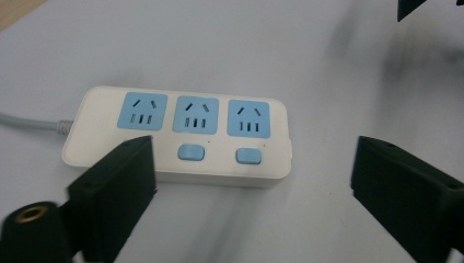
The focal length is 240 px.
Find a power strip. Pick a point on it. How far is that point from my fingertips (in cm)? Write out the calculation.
Where the fingertips would meet: pixel (252, 147), depth ≈ 11.4 cm
Power strip: pixel (219, 134), depth ≈ 18.4 cm
Forward = object depth − fingertip depth = 18.4 − 11.4 = 7.0 cm
Right of the fingertips ≈ -1.9 cm
Down from the fingertips ≈ -0.6 cm
Distance = √(forward² + right² + down²) = √(7.0² + (-1.9)² + (-0.6)²) = 7.3 cm
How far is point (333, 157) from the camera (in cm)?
21.4
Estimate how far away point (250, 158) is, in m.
0.17
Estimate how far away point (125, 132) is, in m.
0.18
